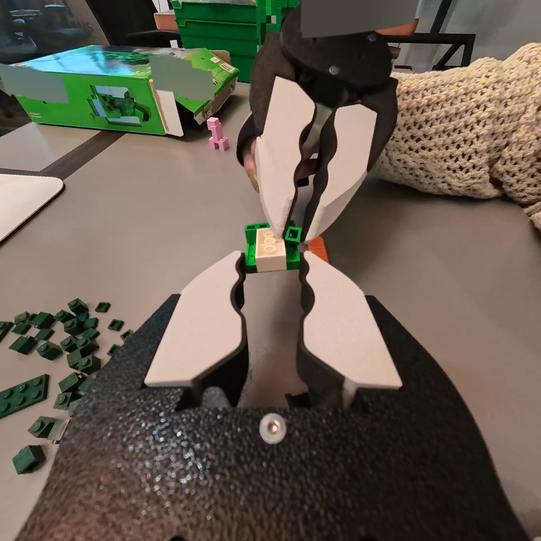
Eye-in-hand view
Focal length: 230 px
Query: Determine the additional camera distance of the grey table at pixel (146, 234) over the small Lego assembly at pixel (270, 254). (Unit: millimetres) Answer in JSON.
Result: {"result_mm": 117}
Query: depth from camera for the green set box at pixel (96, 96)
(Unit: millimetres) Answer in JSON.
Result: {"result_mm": 350}
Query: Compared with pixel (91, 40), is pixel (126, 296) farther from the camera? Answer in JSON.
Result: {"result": false}
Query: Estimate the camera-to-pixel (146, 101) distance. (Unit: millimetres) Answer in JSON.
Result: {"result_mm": 341}
